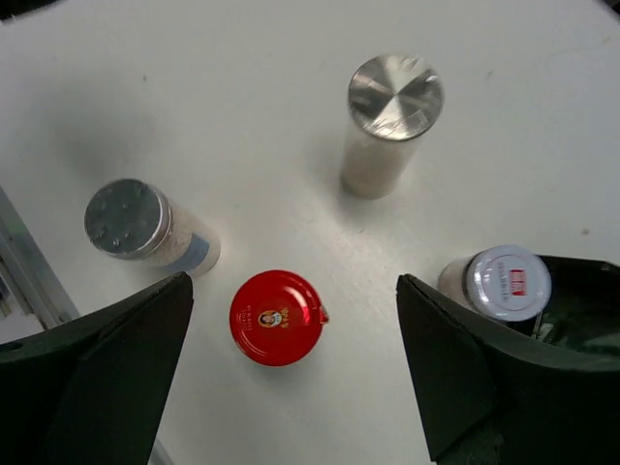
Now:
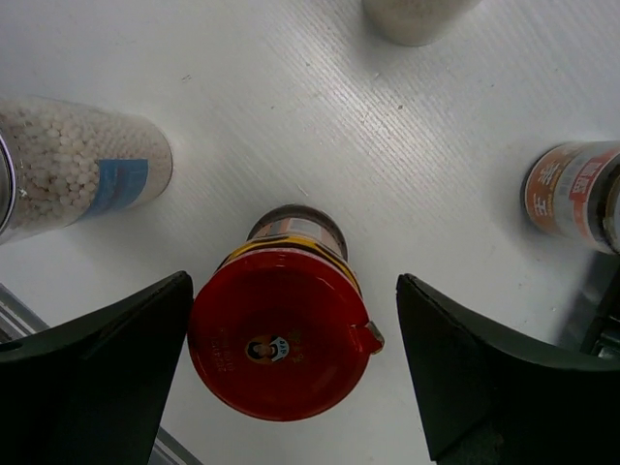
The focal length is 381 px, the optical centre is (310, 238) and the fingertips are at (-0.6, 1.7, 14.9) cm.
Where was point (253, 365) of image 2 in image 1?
[261, 328]
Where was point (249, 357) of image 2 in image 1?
[260, 323]
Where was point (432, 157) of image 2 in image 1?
[380, 262]
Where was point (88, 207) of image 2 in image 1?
[181, 256]
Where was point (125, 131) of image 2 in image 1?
[203, 226]
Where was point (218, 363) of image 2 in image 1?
[243, 326]
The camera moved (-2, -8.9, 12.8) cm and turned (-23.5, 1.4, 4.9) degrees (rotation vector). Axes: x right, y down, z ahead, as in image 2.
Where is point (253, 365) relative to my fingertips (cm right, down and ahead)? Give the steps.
Same point in image 1: (261, 328)
Lens distortion: small
Without the rotation = (261, 328) rotated by (23.5, -1.4, -4.9) degrees = (253, 174)
Disparity in y = 174 - 365 = -191 px
Pixels from centre = 174 - 238 = -64 px
Depth = (focal length * move down - pixels from centre * move ahead) / disparity = (381 * (-8.9) - (-64) * 12.8) / (-191) = (-3390.9 - (-819.2)) / (-191) = -2571.7 / (-191) = 13.5 cm
Right of the camera = (x - centre x) * depth / focal length = (253 - 310) * 13.5 / 381 = -2.0 cm
Down from the camera = (y - centre y) * depth / focal length = (365 - 238) * 13.5 / 381 = 4.5 cm
Offset = (right, down, depth) - fingertips = (-2.0, 4.5, 13.5) - (-0.6, 1.7, 14.9) = (-1.4, 2.8, -1.4) cm
Between the fingers? maybe
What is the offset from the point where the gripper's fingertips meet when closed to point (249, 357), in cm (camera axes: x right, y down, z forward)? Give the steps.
Same point in image 1: (260, 323)
Lens distortion: small
Without the rotation = (260, 323) rotated by (23.5, -1.4, -4.9) degrees = (252, 169)
Disparity in y = 169 - 357 = -188 px
Pixels from centre = 169 - 238 = -69 px
Depth = (focal length * move down - pixels from centre * move ahead) / disparity = (381 * (-8.9) - (-69) * 12.8) / (-188) = (-3390.9 - (-883.2)) / (-188) = -2507.7 / (-188) = 13.3 cm
Right of the camera = (x - centre x) * depth / focal length = (249 - 310) * 13.3 / 381 = -2.1 cm
Down from the camera = (y - centre y) * depth / focal length = (357 - 238) * 13.3 / 381 = 4.2 cm
Offset = (right, down, depth) - fingertips = (-2.1, 4.2, 13.3) - (-0.6, 1.7, 14.9) = (-1.5, 2.5, -1.6) cm
Between the fingers? maybe
